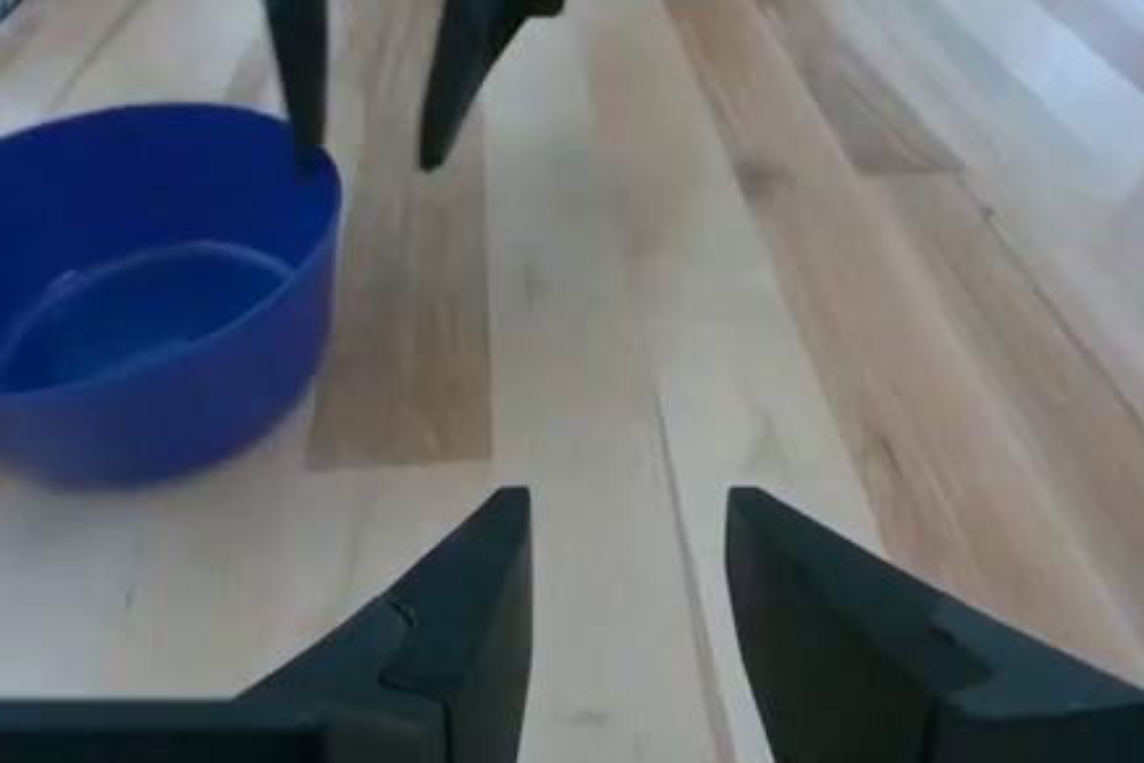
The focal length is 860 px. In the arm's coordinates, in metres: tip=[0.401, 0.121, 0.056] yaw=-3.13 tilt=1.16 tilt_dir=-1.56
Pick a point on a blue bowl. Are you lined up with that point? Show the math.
Blue bowl: at (77, 289)
Spot straight below the gripper: (607, 729)
Error right in the image ~ -0.151 m
Error up in the image ~ 0.128 m
Image right, in the arm's axes = (cos(yaw), sin(yaw)) = (cos(-3.13), sin(-3.13)) = (-1.000, -0.012)
Image up, in the arm's axes = (-sin(yaw), cos(yaw)) = (0.012, -1.000)
Move = error right * image right + error up * image up = -0.151 * (-1.000, -0.012) + 0.128 * (0.012, -1.000) = (0.153, -0.126) m
Target = tip + move = (0.401, 0.121) + (0.153, -0.126) = (0.554, -0.005) m
Length of the move = sqrt(0.153**2 + (-0.126)**2) = 0.198 m
Lined up (within 0.02 m)? 0.198 >= 0.02, so no
